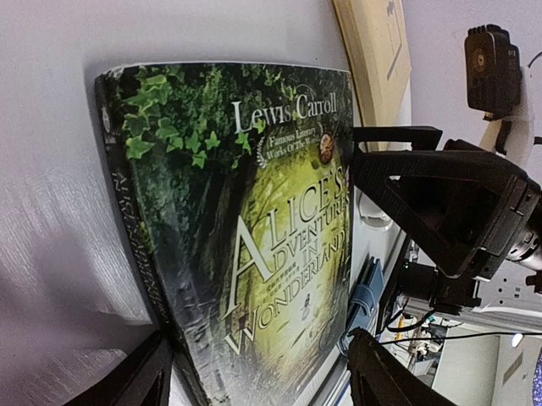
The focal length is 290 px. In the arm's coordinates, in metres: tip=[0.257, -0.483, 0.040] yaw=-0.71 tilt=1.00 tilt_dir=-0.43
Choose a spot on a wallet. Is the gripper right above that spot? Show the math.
Wallet: pixel (364, 300)
Going straight down, the gripper lands at: (228, 327)
Offset right in the image ≈ 0.194 m
Offset up in the image ≈ -0.092 m, after correcting for the viewing angle (in raw pixels, the point is above the landing spot)
Image right, in the arm's axes = (cos(yaw), sin(yaw)) = (cos(-0.71), sin(-0.71)) = (0.758, -0.652)
Image up, in the arm's axes = (-sin(yaw), cos(yaw)) = (0.652, 0.758)
Move = offset right * image right + offset up * image up = 0.194 * (0.758, -0.652) + (-0.092) * (0.652, 0.758) = (0.087, -0.196) m
Target = tip + move = (0.257, -0.483) + (0.087, -0.196) = (0.344, -0.679) m
Length of the move = sqrt(0.087^2 + (-0.196)^2) = 0.214 m
Lined up (within 0.02 m)? 0.214 >= 0.02, so no
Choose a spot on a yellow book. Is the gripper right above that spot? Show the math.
Yellow book: pixel (373, 51)
Going straight down, the gripper lands at: (228, 327)
Offset right in the image ≈ 0.161 m
Offset up in the image ≈ 0.142 m
Image right, in the arm's axes = (cos(yaw), sin(yaw)) = (cos(-0.71), sin(-0.71)) = (0.758, -0.652)
Image up, in the arm's axes = (-sin(yaw), cos(yaw)) = (0.652, 0.758)
Move = offset right * image right + offset up * image up = 0.161 * (0.758, -0.652) + 0.142 * (0.652, 0.758) = (0.215, 0.003) m
Target = tip + move = (0.257, -0.483) + (0.215, 0.003) = (0.472, -0.480) m
Length of the move = sqrt(0.215^2 + 0.003^2) = 0.215 m
Lined up (within 0.02 m)? 0.215 >= 0.02, so no
